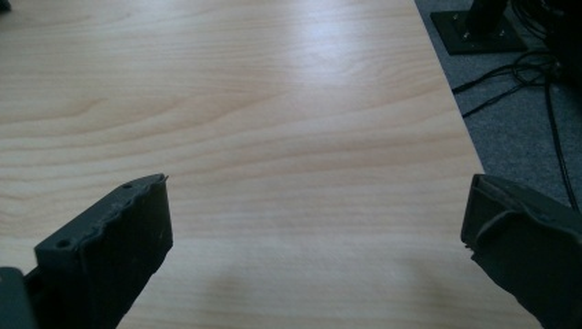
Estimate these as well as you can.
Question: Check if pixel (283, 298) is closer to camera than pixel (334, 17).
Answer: yes

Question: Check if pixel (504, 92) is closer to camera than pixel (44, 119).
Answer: no

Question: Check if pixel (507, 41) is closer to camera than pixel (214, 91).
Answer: no

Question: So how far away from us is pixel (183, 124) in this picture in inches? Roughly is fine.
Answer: About 6 in.

